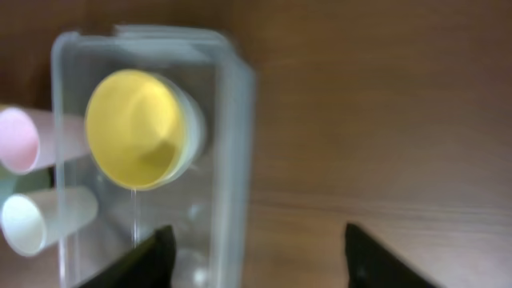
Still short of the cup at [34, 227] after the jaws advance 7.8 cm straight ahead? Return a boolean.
True
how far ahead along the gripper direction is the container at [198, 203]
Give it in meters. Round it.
The container at [198, 203]: 0.20 m.
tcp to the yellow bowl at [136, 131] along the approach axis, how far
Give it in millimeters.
194 mm ahead.
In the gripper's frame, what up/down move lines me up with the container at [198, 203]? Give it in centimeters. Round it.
It's 14 cm down in the gripper's frame.
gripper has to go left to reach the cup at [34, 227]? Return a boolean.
True
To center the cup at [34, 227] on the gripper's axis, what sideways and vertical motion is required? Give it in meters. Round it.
Move the gripper 0.29 m left and 0.17 m down.
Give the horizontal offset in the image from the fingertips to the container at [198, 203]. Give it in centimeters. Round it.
Roughly 7 cm left for the container at [198, 203].
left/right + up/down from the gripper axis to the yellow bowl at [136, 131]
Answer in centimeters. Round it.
You'd move 13 cm left and 4 cm down.
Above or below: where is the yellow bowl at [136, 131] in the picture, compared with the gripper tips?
The yellow bowl at [136, 131] appears above the gripper tips in the picture.
